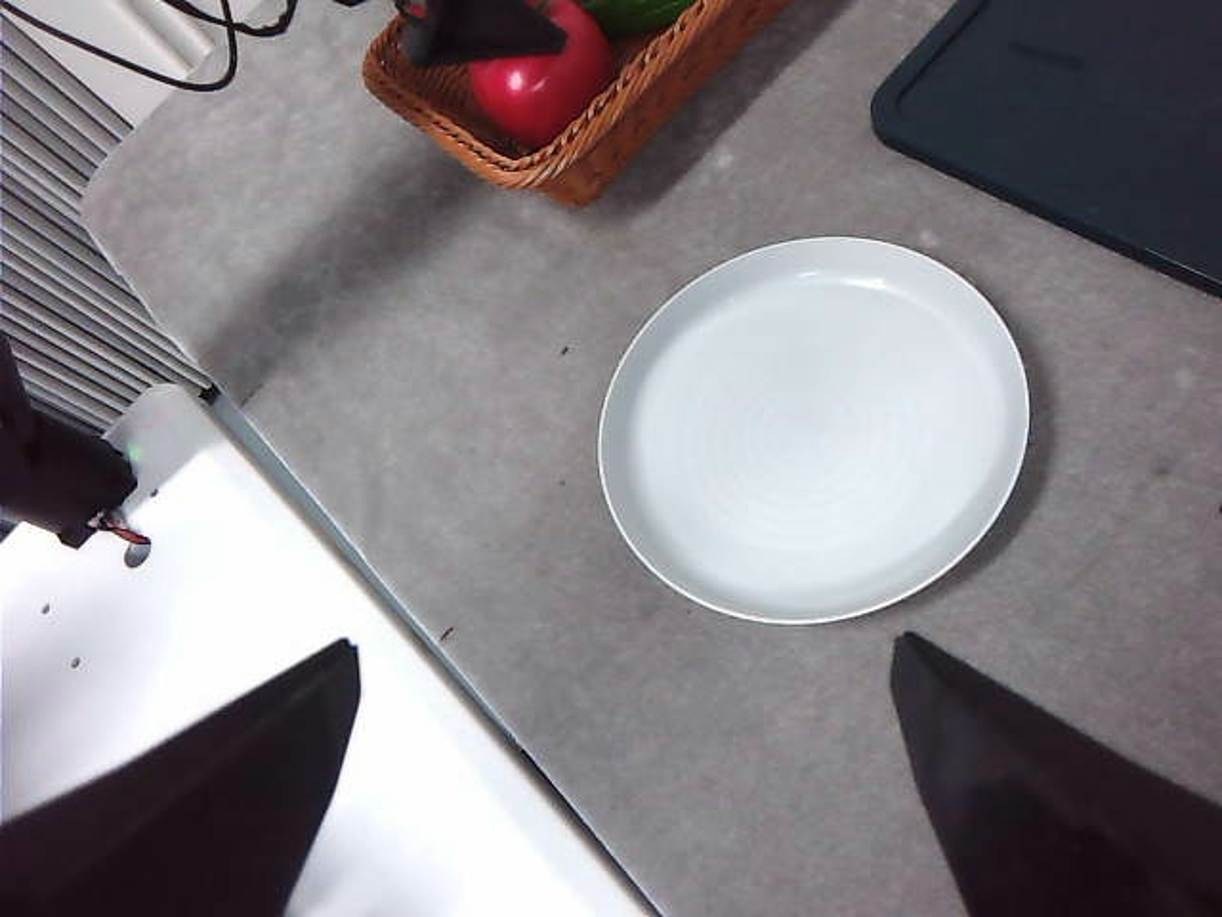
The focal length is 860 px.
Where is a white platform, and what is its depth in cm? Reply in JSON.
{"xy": [163, 640], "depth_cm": 48.3}
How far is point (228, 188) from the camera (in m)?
0.637
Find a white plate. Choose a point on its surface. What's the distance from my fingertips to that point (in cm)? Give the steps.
Where the fingertips would meet: pixel (633, 662), depth: about 12.3 cm
White plate: pixel (816, 426), depth: about 38.9 cm
Forward = object depth - fingertip depth = 38.9 - 12.3 = 26.6 cm
Right of the fingertips: about 8.5 cm
Down from the fingertips: about -4.3 cm
Distance = sqrt(forward^2 + right^2 + down^2) = sqrt(26.6^2 + 8.5^2 + (-4.3)^2) = 28.3 cm
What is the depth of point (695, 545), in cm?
38.6
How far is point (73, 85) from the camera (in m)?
1.219
